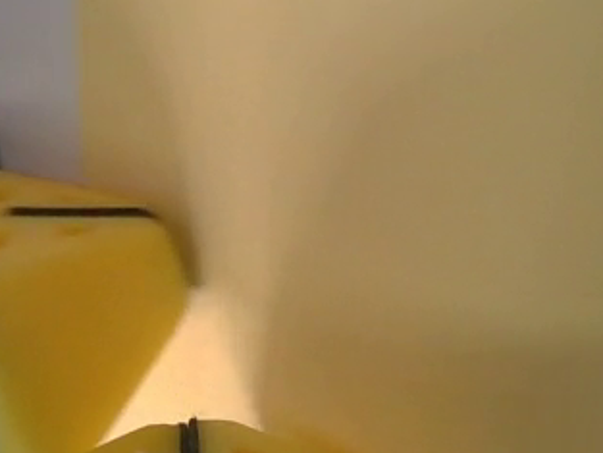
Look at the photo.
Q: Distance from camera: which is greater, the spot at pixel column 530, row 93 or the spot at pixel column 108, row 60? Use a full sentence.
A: Between the spot at pixel column 530, row 93 and the spot at pixel column 108, row 60, the object deeper in the scene is the spot at pixel column 108, row 60.
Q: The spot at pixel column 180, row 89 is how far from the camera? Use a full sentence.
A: Looking through the camera, the spot at pixel column 180, row 89 is about 107 mm away.
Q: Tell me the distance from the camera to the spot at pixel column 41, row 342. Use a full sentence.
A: The distance from the camera to the spot at pixel column 41, row 342 comes out to 89 mm.
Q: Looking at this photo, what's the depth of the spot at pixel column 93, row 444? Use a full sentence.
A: The distance between the lens and the spot at pixel column 93, row 444 is 97 mm.
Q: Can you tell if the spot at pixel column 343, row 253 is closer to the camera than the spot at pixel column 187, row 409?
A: yep
